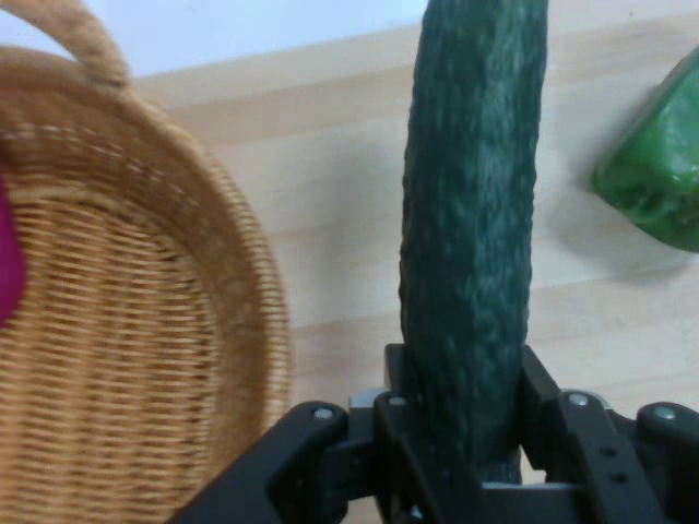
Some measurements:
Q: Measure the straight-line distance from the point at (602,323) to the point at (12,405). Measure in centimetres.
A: 27.8
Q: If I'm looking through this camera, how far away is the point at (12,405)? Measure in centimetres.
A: 31.4
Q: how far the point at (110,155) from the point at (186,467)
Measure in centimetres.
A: 14.9
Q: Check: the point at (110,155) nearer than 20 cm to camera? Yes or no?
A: No
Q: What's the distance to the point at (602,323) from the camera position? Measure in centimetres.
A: 30.6
